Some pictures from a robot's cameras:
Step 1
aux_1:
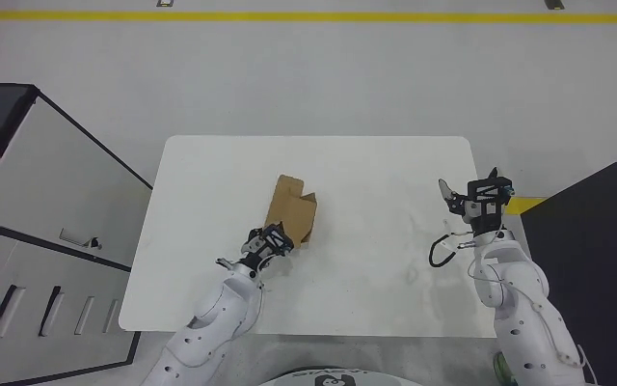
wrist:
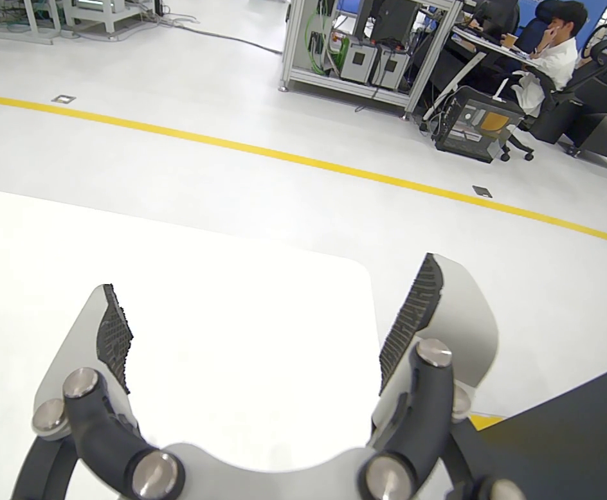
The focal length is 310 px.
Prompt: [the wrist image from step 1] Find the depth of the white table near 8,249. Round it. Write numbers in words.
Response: Thirty-five centimetres.

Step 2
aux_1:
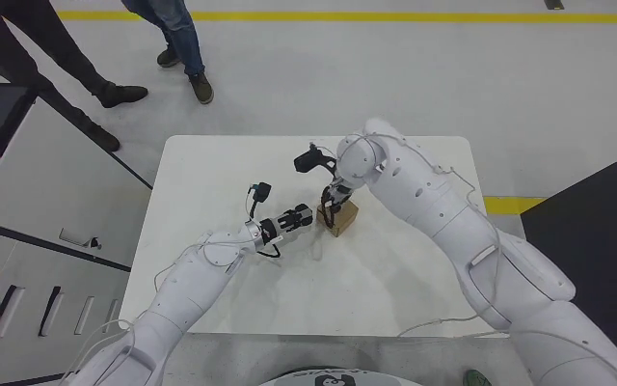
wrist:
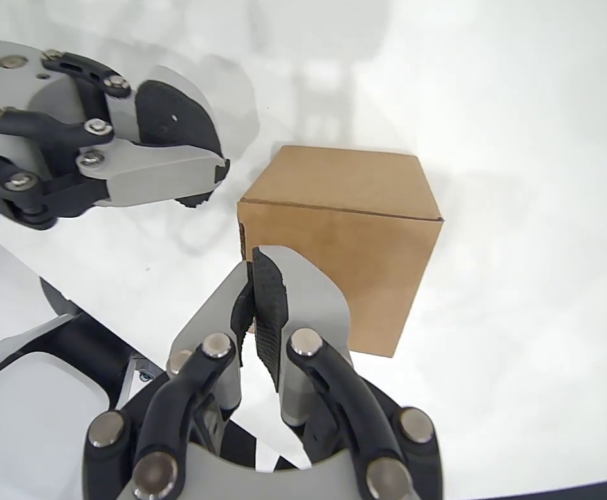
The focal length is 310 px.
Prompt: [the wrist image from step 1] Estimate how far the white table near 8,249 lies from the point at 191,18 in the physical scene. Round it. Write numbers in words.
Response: Four hundred fifty-two centimetres.

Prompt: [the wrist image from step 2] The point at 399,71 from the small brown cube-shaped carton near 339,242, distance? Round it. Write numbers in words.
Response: Eleven centimetres.

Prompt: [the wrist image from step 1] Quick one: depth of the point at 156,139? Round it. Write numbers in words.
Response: One hundred seventy-seven centimetres.

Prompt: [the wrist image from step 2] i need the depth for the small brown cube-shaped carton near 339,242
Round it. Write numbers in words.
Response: Thirteen centimetres.

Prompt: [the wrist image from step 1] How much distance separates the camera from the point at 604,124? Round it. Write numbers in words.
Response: Two hundred eighty-seven centimetres.

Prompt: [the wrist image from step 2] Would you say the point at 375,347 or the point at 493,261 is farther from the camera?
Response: The point at 493,261.

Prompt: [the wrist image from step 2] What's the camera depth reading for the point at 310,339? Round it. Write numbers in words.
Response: Eight centimetres.

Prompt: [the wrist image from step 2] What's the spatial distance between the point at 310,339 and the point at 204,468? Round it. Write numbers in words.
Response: Four centimetres.

